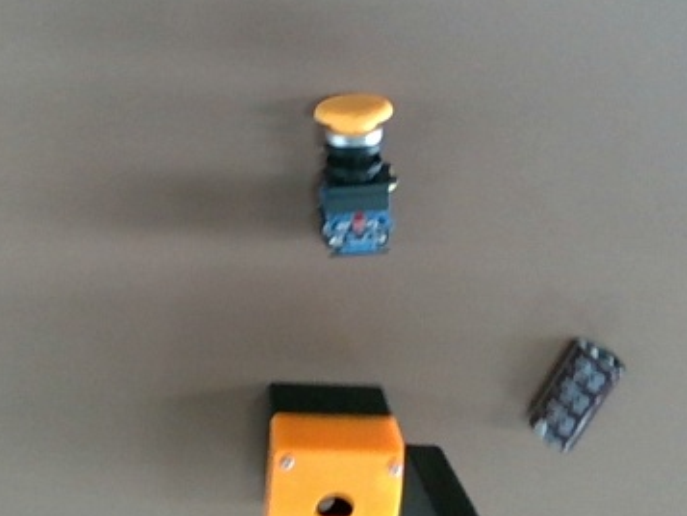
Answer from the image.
Q1. How long do you think the small black strip seen at (576, 391) is?
A1. ~2.5 inches.

Q2. depth from camera for the small black strip seen at (576, 391)
A2. ~17.1 inches.

